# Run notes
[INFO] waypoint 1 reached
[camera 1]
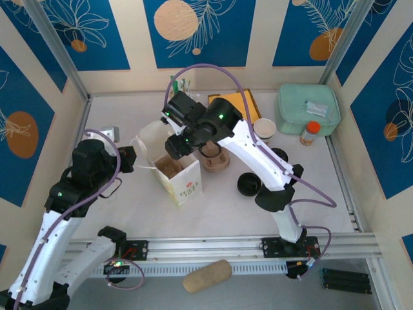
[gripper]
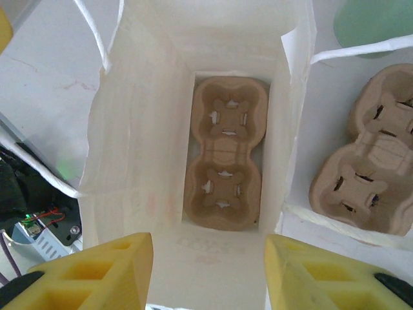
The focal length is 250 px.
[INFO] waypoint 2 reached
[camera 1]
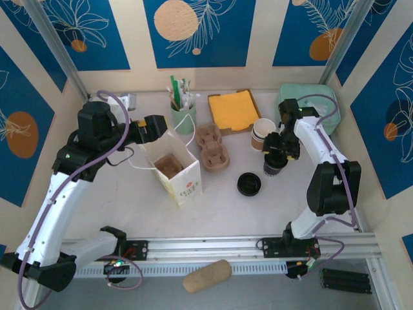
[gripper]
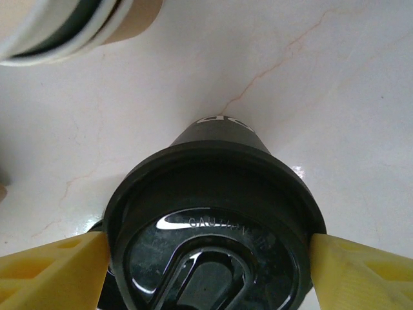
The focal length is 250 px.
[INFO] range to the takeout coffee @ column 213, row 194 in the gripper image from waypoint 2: 7.2cm
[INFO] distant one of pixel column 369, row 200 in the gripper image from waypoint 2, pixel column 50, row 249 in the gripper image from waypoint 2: pixel column 369, row 200 in the gripper image from waypoint 2
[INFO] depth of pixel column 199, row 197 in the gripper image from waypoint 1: 36.1cm
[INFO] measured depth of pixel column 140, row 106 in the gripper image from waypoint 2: 19.2cm
